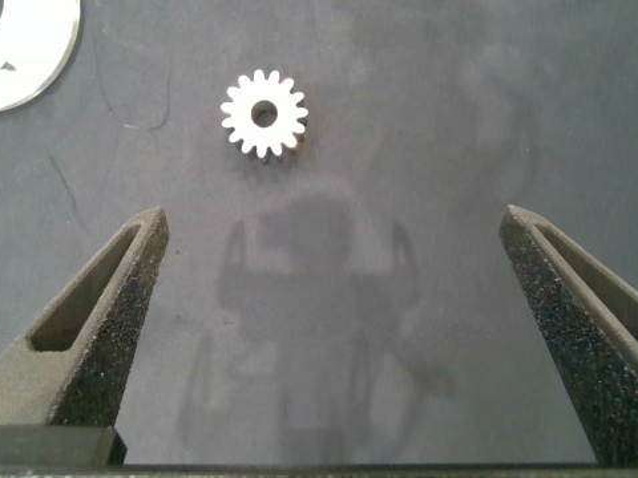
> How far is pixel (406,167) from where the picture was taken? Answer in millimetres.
282 mm
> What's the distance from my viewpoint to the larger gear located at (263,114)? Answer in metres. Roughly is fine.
0.27 m
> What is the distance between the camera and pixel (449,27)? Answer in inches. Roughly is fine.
11 in
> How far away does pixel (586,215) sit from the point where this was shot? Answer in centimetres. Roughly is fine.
29 cm
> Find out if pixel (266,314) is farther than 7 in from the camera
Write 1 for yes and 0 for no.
1
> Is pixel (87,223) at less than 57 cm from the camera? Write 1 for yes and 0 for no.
1
